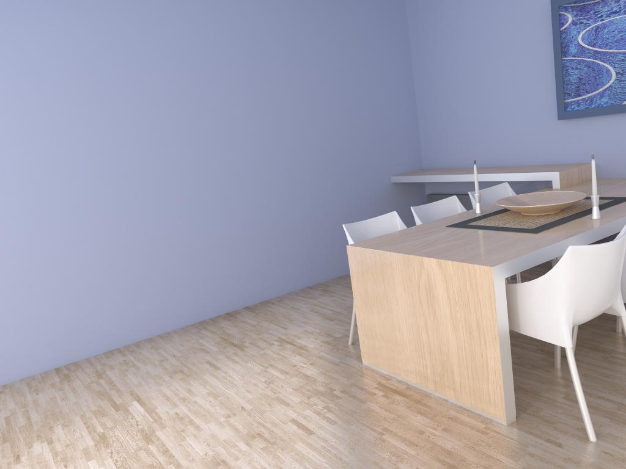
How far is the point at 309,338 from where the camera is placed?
3722 millimetres

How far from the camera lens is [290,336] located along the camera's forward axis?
12.5ft

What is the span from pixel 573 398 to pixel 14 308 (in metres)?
3.45

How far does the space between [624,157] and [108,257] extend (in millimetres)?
3862

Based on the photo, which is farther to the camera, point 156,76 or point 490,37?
point 490,37

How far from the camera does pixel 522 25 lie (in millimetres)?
4412

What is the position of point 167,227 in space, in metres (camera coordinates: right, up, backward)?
(-1.13, 0.05, -4.23)

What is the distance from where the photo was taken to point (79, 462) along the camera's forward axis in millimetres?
2565

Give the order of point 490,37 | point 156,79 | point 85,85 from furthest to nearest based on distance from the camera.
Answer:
point 490,37 > point 156,79 > point 85,85

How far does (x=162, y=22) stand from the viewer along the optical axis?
4096 mm

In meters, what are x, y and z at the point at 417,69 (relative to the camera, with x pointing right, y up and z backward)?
(1.05, 1.66, -5.45)

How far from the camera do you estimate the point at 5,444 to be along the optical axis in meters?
2.84

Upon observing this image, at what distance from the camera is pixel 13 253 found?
3.66m

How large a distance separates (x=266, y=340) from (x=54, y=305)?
4.97ft

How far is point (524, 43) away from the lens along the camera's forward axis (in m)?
4.44

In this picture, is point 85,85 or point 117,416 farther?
point 85,85

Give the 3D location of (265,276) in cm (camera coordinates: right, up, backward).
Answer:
(-42, -37, -474)

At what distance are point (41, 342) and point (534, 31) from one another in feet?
14.5

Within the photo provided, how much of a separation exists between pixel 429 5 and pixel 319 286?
2862 mm

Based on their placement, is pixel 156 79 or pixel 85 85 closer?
pixel 85 85

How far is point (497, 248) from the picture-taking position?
8.23 feet

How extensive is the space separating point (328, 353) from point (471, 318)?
125cm

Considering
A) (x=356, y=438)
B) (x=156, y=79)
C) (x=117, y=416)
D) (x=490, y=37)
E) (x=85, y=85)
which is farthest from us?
(x=490, y=37)
